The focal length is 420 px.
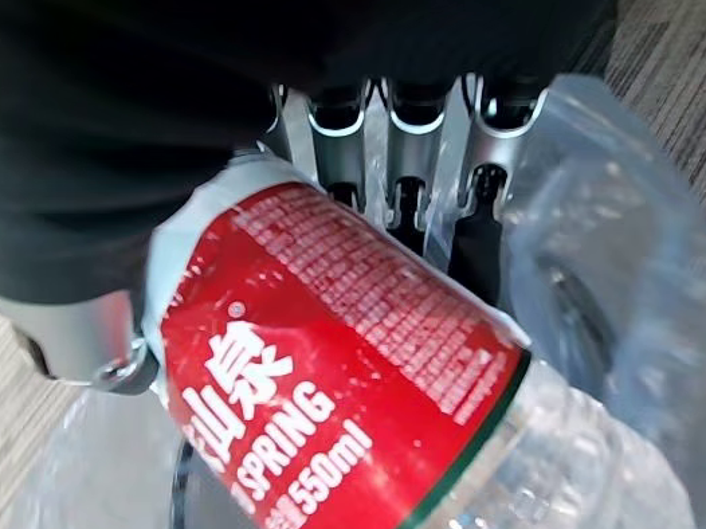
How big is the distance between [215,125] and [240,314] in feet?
0.11

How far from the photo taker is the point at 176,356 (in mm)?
68

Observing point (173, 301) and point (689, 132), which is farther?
point (689, 132)

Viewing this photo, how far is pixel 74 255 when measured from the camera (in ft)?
0.24

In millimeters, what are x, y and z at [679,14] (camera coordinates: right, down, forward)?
(336, -257, 476)

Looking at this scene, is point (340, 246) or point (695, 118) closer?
point (340, 246)

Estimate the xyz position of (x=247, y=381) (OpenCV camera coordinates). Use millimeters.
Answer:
(-17, 18, 64)

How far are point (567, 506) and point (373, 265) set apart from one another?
4.3 cm

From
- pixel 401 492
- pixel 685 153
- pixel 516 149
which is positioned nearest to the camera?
pixel 401 492

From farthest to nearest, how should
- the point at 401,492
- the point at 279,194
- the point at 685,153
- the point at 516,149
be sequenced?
1. the point at 685,153
2. the point at 516,149
3. the point at 279,194
4. the point at 401,492

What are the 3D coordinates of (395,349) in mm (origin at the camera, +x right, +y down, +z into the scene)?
(6, 13, 65)

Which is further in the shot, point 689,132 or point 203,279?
point 689,132

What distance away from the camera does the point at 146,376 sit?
96 millimetres

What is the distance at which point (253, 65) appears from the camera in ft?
0.22

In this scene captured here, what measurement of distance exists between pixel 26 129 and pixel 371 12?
0.05 meters

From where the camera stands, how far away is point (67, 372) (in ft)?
0.29

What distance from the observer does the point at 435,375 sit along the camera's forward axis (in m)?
0.06

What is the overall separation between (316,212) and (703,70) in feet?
1.66

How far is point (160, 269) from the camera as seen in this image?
7.1 cm

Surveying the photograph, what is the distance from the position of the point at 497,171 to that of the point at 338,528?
0.12 metres

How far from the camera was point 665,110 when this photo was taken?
0.42 meters

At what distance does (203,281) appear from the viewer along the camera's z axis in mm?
70

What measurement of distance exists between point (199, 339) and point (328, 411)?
0.96 inches
